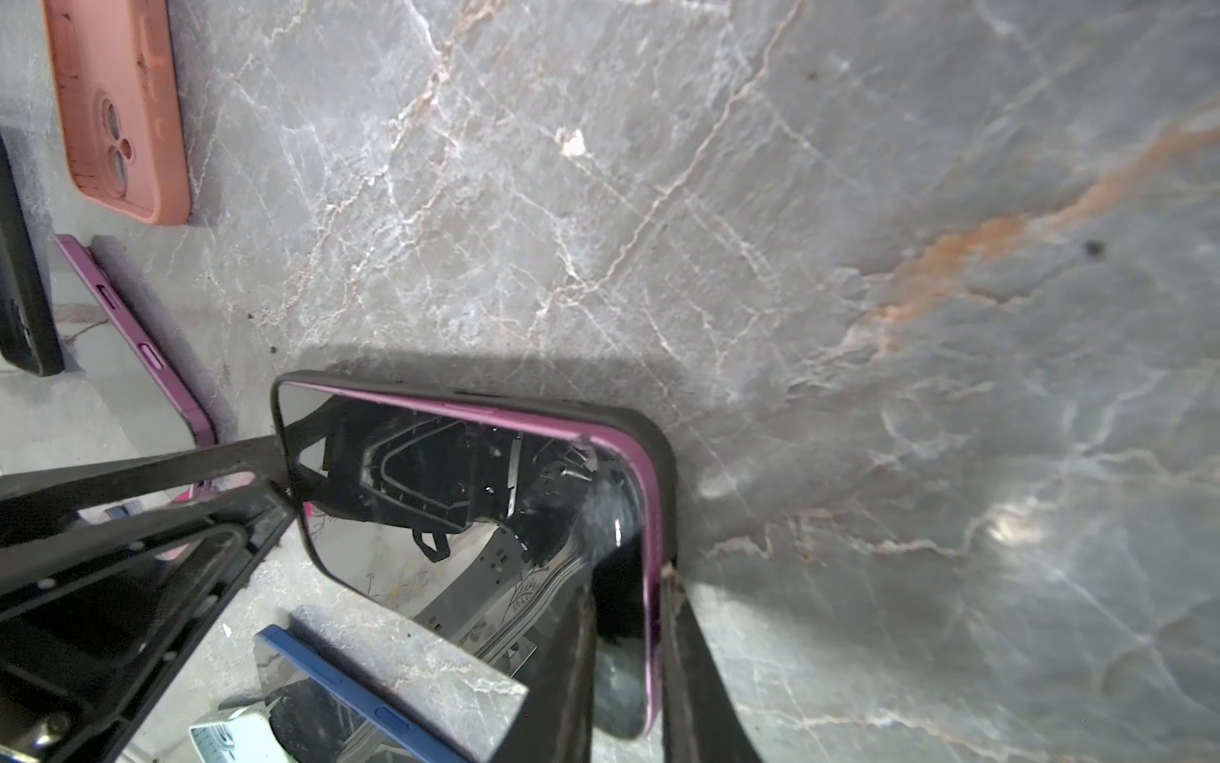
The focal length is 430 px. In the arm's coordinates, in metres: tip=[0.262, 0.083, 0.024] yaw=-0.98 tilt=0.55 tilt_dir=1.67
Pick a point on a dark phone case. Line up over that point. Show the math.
Dark phone case: at (664, 463)
Going straight down, the gripper lands at: (631, 597)
Offset right in the image ≈ 0.005 m
Offset up in the image ≈ 0.028 m
Image right, in the arm's axes = (cos(yaw), sin(yaw)) = (cos(-0.98), sin(-0.98)) = (0.557, -0.830)
Image up, in the arm's axes = (-sin(yaw), cos(yaw)) = (0.830, 0.557)
Move = offset right × image right + offset up × image up = 0.005 × (0.557, -0.830) + 0.028 × (0.830, 0.557) = (0.026, 0.011) m
New position = tip + move = (0.262, 0.083) + (0.026, 0.011) = (0.288, 0.094) m
Length of the move = √(0.026² + 0.011²) = 0.028 m
Lined up already (within 0.02 m)? 0.028 ≥ 0.02, so no
